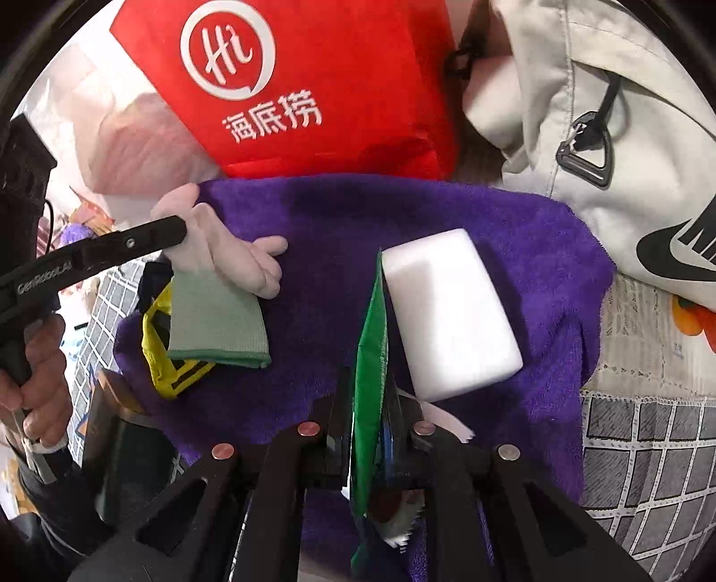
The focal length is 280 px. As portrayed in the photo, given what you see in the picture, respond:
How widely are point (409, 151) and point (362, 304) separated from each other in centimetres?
10.1

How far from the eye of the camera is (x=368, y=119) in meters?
0.137

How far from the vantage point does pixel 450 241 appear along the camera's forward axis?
134 millimetres

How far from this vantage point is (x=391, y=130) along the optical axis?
5.51 inches

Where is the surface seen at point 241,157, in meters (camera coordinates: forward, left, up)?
(0.206, 0.110, 0.133)

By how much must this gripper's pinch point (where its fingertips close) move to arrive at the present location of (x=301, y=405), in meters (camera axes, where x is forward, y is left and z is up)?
(0.018, 0.037, -0.021)

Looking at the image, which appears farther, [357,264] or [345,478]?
[357,264]

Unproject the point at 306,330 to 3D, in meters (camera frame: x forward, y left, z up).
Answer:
(0.169, 0.035, -0.016)

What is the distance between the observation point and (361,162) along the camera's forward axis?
0.170 meters

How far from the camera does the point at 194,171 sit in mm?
238

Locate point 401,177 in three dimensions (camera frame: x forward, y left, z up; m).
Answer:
(0.171, -0.025, 0.086)

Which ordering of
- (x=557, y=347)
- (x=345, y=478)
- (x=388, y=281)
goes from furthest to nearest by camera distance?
1. (x=388, y=281)
2. (x=557, y=347)
3. (x=345, y=478)

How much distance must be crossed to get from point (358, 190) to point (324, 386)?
0.421 ft

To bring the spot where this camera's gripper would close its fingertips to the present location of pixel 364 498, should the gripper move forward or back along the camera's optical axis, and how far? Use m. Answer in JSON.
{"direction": "back", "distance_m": 0.058}

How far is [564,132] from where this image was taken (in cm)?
9.4

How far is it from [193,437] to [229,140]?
232 mm

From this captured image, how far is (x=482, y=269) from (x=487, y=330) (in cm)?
3.1

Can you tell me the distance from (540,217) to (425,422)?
0.119 m

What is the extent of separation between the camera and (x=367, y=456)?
76 millimetres

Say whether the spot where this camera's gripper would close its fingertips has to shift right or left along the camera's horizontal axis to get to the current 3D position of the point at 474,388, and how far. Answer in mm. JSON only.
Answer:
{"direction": "right", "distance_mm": 46}

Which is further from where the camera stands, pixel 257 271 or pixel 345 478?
pixel 257 271

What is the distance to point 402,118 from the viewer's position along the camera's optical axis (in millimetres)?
130

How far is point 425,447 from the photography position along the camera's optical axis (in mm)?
71

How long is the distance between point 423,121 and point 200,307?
17.5 cm

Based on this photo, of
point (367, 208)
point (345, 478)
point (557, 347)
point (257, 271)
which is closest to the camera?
point (345, 478)

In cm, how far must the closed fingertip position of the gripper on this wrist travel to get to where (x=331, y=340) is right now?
4.1
